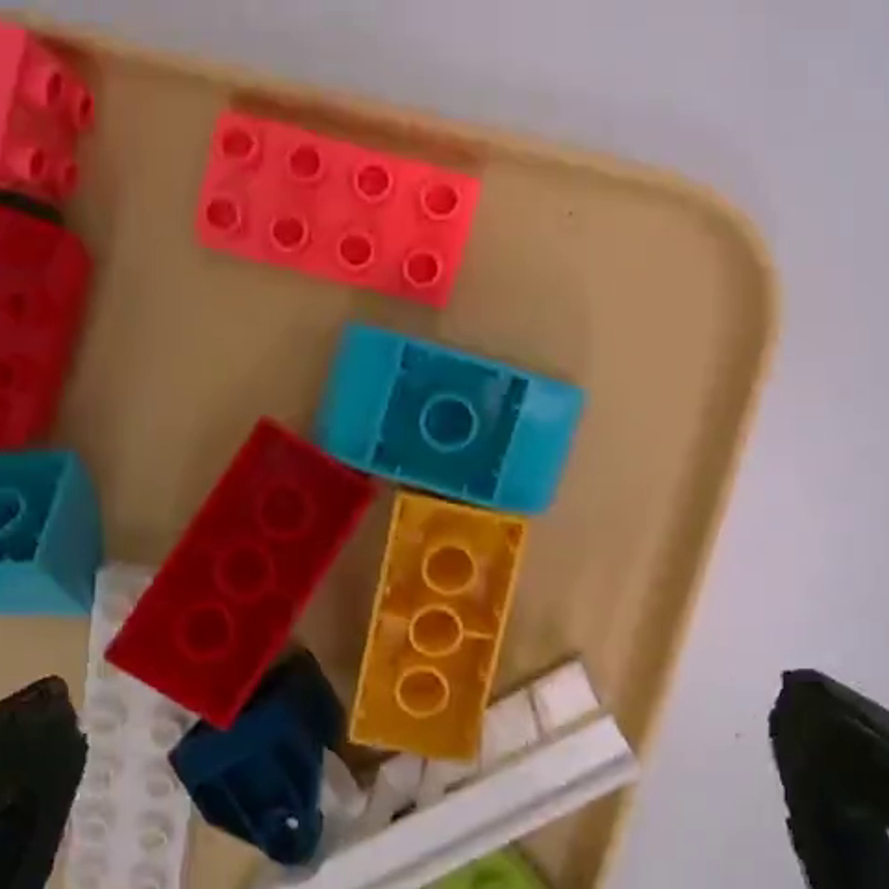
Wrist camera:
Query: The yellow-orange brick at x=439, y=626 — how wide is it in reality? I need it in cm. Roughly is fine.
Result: 3
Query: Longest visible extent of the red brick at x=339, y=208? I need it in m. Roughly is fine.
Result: 0.06
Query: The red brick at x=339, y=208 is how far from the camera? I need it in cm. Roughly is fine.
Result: 17
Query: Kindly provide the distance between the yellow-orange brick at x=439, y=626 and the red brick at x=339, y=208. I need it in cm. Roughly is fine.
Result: 10
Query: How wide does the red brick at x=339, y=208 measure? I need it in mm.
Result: 32
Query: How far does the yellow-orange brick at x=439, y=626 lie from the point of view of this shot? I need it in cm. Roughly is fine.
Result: 18
